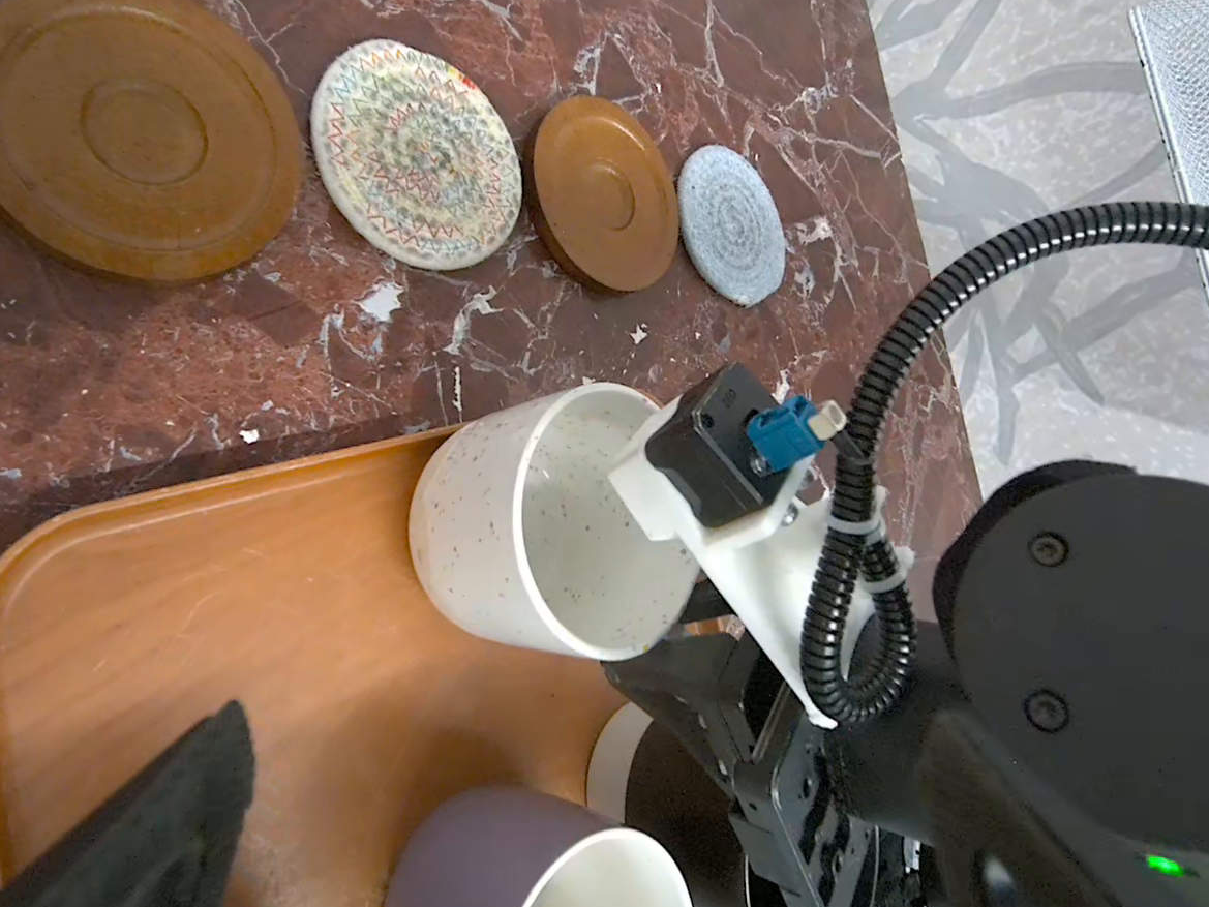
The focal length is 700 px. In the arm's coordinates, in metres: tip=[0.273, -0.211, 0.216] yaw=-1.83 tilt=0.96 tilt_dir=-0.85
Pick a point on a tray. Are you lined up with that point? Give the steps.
Tray: pixel (195, 599)
Spot straight below the gripper: (214, 651)
Gap right in the picture ≈ -0.008 m
Gap up in the picture ≈ 0.016 m
Picture right, in the arm's axes = (cos(yaw), sin(yaw)) = (cos(-1.83), sin(-1.83)) = (-0.256, -0.967)
Picture up, in the arm's axes = (-sin(yaw), cos(yaw)) = (0.967, -0.256)
Move = gap right × picture right + gap up × picture up = -0.008 × (-0.256, -0.967) + 0.016 × (0.967, -0.256) = (0.018, 0.004) m
Goal = tip + move = (0.273, -0.211) + (0.018, 0.004) = (0.291, -0.207) m
Distance to move = √(0.018² + 0.004²) = 0.018 m
Lined up (within 0.02 m)? 0.018 < 0.02, so yes
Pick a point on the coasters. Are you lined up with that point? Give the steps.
Coasters: pixel (418, 154)
Spot straight below the gripper: (214, 651)
Gap right in the picture ≈ 0.060 m
Gap up in the picture ≈ 0.203 m
Picture right, in the arm's axes = (cos(yaw), sin(yaw)) = (cos(-1.83), sin(-1.83)) = (-0.256, -0.967)
Picture up, in the arm's axes = (-sin(yaw), cos(yaw)) = (0.967, -0.256)
Move = gap right × picture right + gap up × picture up = 0.060 × (-0.256, -0.967) + 0.203 × (0.967, -0.256) = (0.181, -0.110) m
Goal = tip + move = (0.273, -0.211) + (0.181, -0.110) = (0.454, -0.321) m
Distance to move = √(0.181² + (-0.110)²) = 0.212 m
Lined up (within 0.02 m)? 0.212 ≥ 0.02, so no
